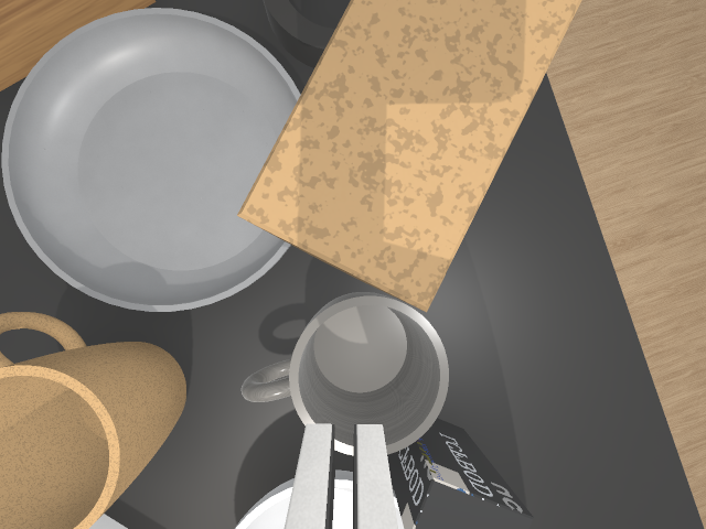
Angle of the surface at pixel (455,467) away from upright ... 0°
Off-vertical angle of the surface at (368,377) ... 90°
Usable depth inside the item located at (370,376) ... 0.066m
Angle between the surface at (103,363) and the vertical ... 2°
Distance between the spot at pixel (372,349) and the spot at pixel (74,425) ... 0.207m
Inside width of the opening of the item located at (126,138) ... 0.189m
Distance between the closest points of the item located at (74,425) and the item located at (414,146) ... 0.117m
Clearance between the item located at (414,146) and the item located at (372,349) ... 0.006m
